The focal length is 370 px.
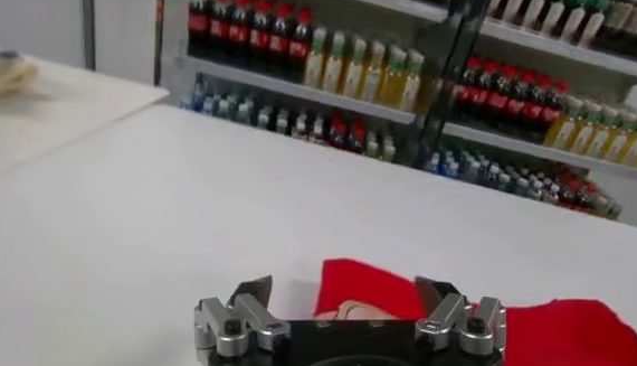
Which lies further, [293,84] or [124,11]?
[124,11]

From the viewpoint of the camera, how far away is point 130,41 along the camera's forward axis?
189.5cm

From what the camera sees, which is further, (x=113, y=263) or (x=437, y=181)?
(x=437, y=181)

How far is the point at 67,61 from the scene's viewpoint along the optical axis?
191.6 centimetres

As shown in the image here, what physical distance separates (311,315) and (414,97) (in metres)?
1.201

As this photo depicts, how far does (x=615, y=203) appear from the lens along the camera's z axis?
1.494m

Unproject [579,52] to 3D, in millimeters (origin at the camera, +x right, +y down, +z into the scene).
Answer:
(902, -450, 1277)

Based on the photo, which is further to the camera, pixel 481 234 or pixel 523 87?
pixel 523 87

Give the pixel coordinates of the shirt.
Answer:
(566, 345)

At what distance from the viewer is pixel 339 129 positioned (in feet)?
4.674

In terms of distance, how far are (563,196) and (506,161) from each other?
0.889ft

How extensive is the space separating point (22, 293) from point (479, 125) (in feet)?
4.719

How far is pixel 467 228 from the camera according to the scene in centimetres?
47.5

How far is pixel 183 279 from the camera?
28.0cm

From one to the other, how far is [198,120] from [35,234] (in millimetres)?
331

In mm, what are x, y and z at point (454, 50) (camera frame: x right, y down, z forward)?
(438, -424, 1201)

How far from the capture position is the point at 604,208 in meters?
1.482

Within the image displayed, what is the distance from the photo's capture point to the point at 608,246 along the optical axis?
1.744 ft
